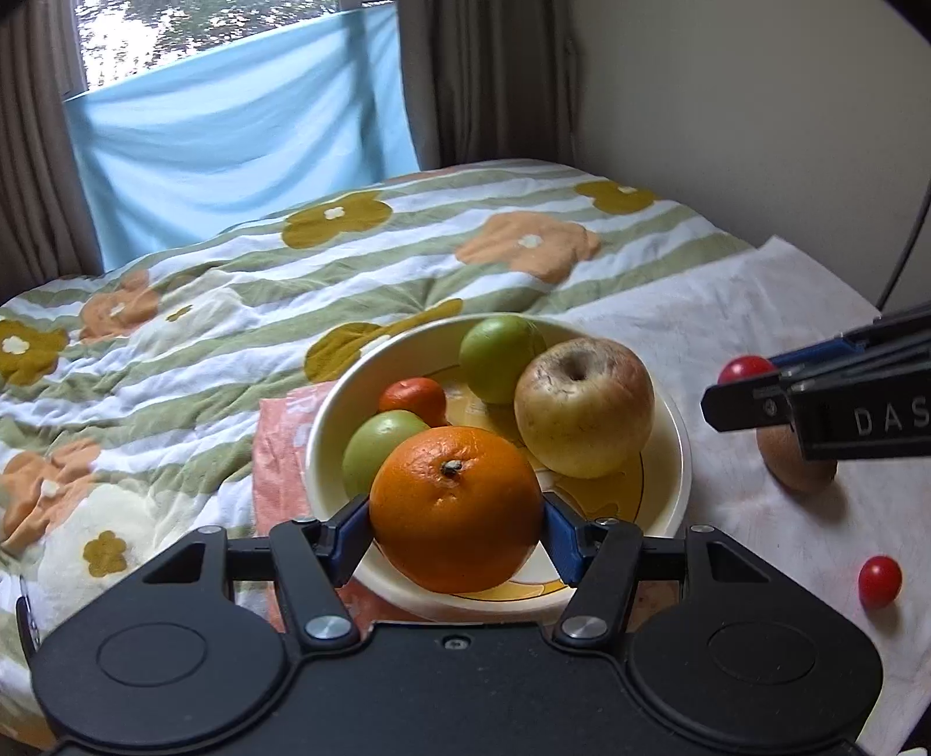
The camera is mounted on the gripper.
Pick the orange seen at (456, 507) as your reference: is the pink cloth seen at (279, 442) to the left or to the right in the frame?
left
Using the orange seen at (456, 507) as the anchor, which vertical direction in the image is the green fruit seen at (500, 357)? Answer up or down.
up
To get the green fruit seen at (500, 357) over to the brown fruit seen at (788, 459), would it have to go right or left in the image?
right
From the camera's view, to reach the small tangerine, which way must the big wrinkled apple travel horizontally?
left
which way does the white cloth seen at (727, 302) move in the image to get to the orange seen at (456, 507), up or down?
down
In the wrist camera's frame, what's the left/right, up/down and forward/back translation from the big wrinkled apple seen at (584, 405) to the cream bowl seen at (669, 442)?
right 56 mm, down 20 mm, forward 21 mm
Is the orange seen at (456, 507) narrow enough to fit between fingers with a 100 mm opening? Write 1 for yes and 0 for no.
1
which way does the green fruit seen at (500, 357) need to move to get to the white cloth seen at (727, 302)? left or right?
right
